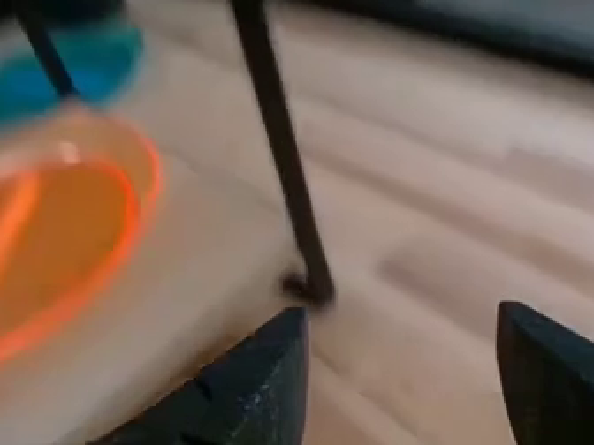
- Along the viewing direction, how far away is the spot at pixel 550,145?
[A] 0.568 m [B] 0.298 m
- [B] 0.298 m
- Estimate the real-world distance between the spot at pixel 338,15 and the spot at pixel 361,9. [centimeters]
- 2.3 cm
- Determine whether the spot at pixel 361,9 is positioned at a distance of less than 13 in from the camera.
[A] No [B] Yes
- [A] No
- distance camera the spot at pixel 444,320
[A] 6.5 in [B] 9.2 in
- [B] 9.2 in
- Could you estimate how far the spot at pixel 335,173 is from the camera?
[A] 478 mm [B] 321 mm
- [B] 321 mm
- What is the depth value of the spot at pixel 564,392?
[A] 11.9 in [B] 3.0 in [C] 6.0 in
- [B] 3.0 in
